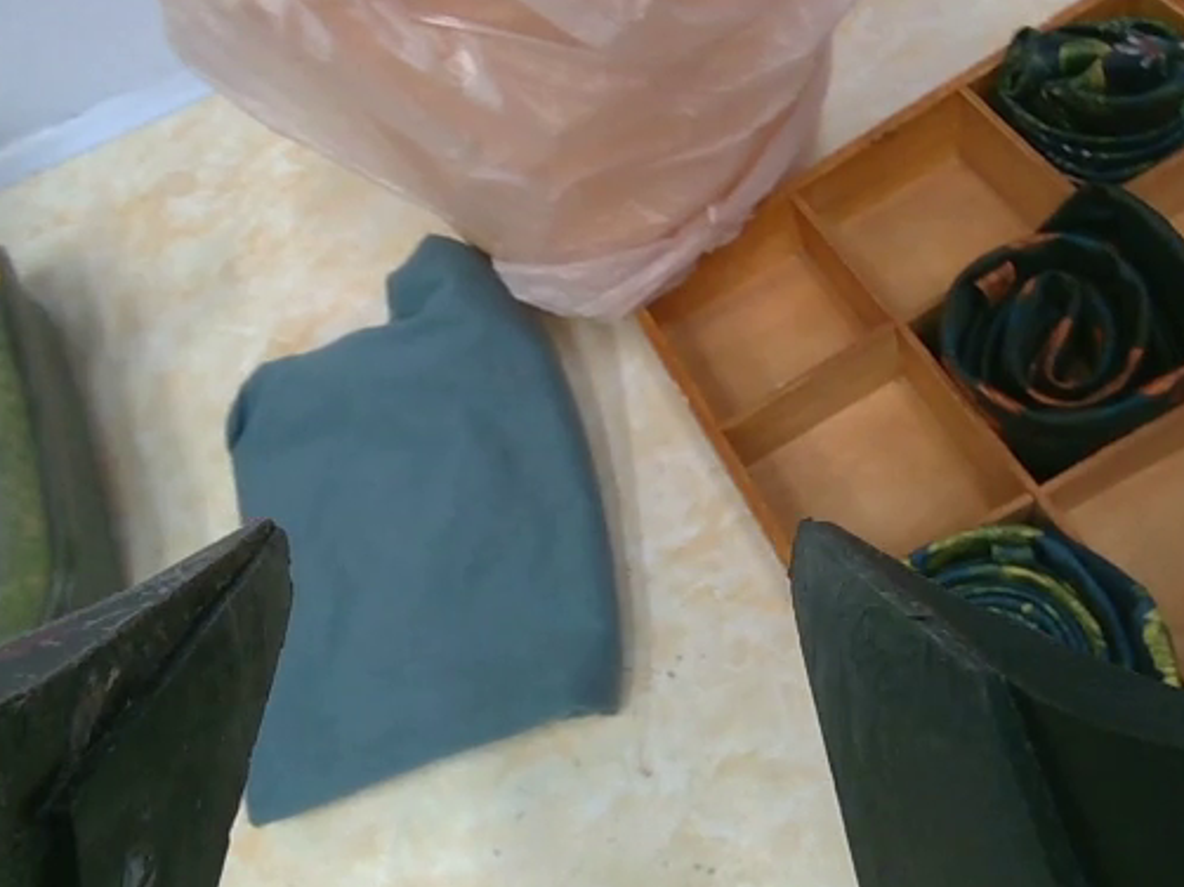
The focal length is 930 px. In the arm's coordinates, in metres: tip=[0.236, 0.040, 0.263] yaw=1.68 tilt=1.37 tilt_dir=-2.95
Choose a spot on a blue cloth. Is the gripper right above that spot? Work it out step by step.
Blue cloth: pixel (413, 451)
Going straight down, the gripper lands at: (801, 746)
Error right in the image ≈ -0.157 m
Error up in the image ≈ 0.135 m
Image right, in the arm's axes = (cos(yaw), sin(yaw)) = (cos(1.68), sin(1.68)) = (-0.109, 0.994)
Image up, in the arm's axes = (-sin(yaw), cos(yaw)) = (-0.994, -0.109)
Move = error right × image right + error up × image up = -0.157 × (-0.109, 0.994) + 0.135 × (-0.994, -0.109) = (-0.117, -0.171) m
Goal = tip + move = (0.236, 0.040) + (-0.117, -0.171) = (0.119, -0.131) m
Distance to move = √((-0.117)² + (-0.171)²) = 0.207 m
Lined up (within 0.02 m)? 0.207 ≥ 0.02, so no
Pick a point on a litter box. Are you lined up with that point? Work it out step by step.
Litter box: pixel (41, 543)
Going straight down, the gripper lands at: (801, 746)
Error right in the image ≈ -0.358 m
Error up in the image ≈ 0.108 m
Image right, in the arm's axes = (cos(yaw), sin(yaw)) = (cos(1.68), sin(1.68)) = (-0.109, 0.994)
Image up, in the arm's axes = (-sin(yaw), cos(yaw)) = (-0.994, -0.109)
Move = error right × image right + error up × image up = -0.358 × (-0.109, 0.994) + 0.108 × (-0.994, -0.109) = (-0.068, -0.368) m
Goal = tip + move = (0.236, 0.040) + (-0.068, -0.368) = (0.168, -0.328) m
Distance to move = √((-0.068)² + (-0.368)²) = 0.374 m
Lined up (within 0.02 m)? 0.374 ≥ 0.02, so no
